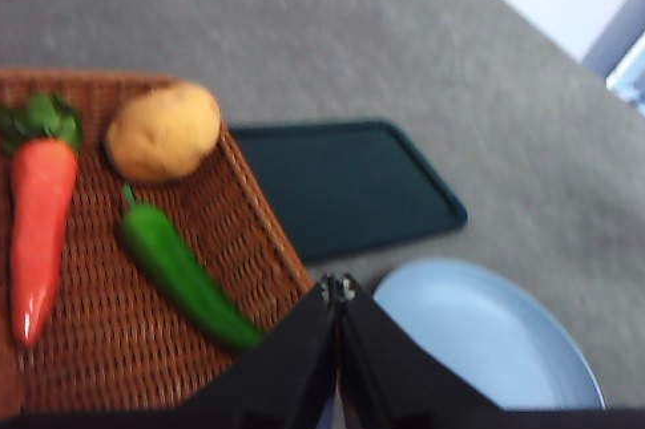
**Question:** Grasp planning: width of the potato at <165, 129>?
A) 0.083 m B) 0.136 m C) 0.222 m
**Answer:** A)

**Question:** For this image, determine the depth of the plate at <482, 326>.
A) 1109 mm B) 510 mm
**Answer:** B)

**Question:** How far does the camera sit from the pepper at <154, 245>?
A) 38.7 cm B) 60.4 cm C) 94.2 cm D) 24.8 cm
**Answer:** A)

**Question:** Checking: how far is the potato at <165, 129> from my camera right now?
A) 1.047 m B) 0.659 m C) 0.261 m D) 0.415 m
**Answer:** D)

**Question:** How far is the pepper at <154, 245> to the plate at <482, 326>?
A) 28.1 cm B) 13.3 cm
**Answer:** A)

